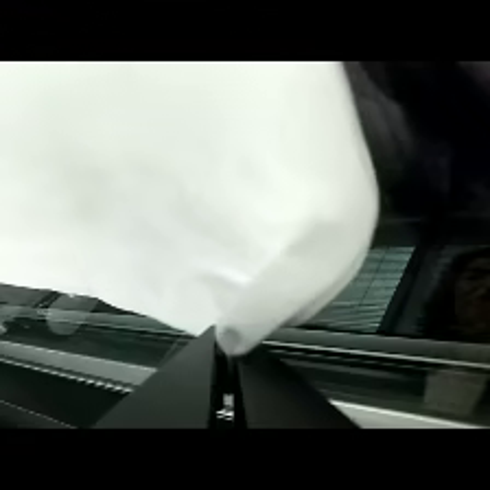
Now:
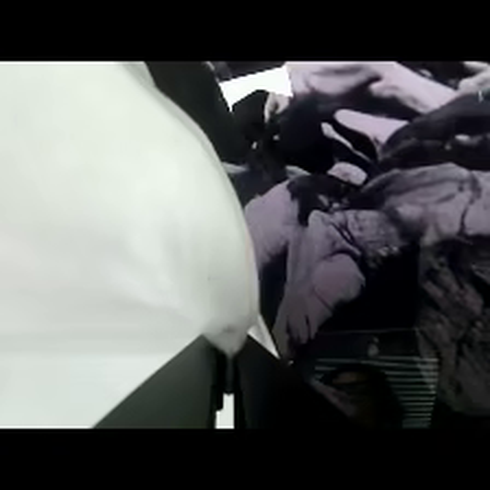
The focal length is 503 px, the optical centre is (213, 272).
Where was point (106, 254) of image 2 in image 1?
out of view
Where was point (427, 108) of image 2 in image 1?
out of view
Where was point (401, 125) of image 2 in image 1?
out of view
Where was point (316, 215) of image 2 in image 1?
out of view
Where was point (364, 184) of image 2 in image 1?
out of view
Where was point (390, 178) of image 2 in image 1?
out of view
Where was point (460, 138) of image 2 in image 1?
out of view
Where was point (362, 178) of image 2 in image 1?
out of view
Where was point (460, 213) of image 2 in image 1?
out of view
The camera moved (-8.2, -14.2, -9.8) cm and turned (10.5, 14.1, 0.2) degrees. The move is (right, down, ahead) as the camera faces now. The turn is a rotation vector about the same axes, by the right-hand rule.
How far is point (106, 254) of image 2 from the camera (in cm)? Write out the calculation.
Same point in image 1: out of view, so can't triangulate
Depth by eye ≈ 18.6 cm
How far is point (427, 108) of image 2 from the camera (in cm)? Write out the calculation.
Same point in image 1: out of view, so can't triangulate
Depth by eye ≈ 13.8 cm
